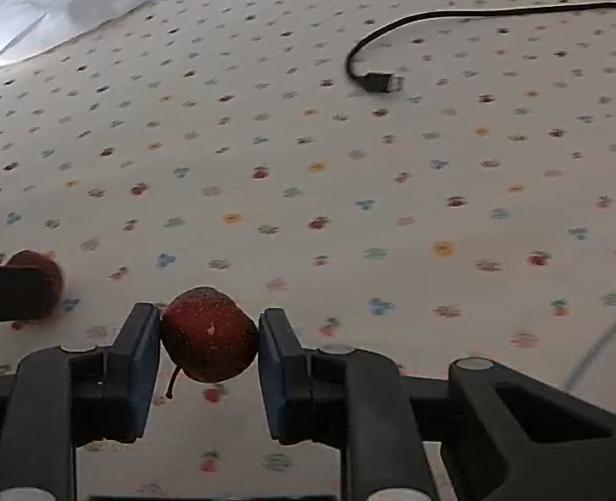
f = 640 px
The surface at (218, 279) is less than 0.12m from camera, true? Nope
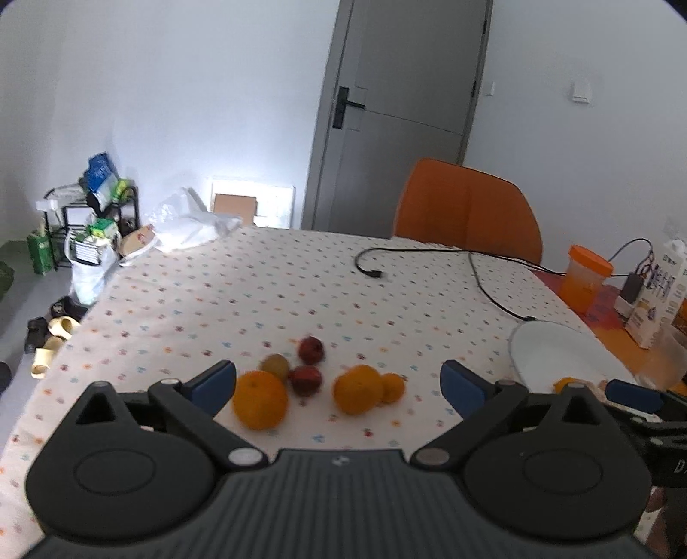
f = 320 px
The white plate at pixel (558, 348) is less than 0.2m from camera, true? Nope
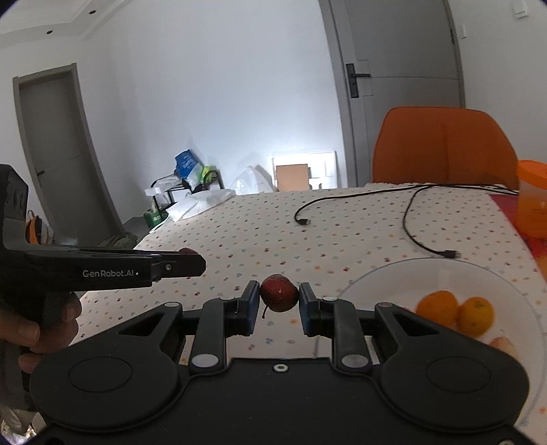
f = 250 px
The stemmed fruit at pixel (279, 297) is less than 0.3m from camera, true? Yep
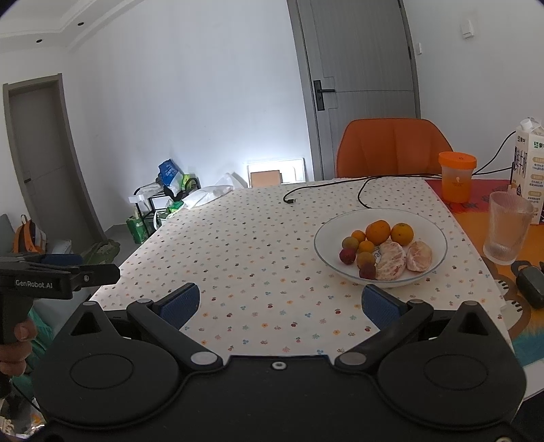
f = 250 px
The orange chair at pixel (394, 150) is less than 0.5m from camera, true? Nope
